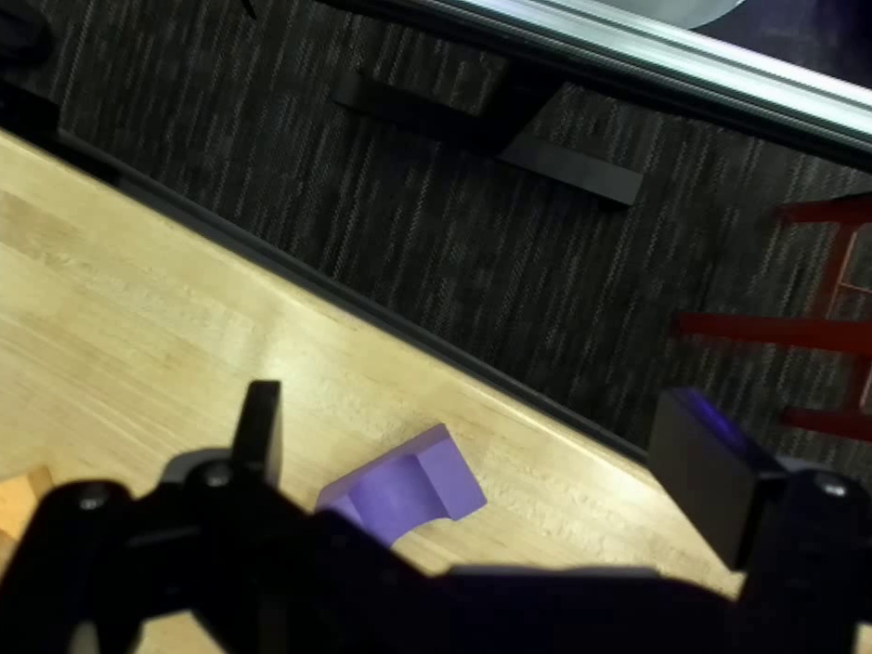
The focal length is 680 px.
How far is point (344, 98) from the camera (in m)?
1.309
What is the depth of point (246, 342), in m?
0.368
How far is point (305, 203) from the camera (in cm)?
136.2
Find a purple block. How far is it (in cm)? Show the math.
Pixel: (413, 486)
Edge pixels: (376, 459), (414, 527)
Size in pixels = sqrt((414 - 376)^2 + (527 - 459)^2) = 78 px
Physical size ≈ 3.9 cm
Depth = focal length * physical size / size in pixels = 680 * 3.9 / 78 = 34.0 cm
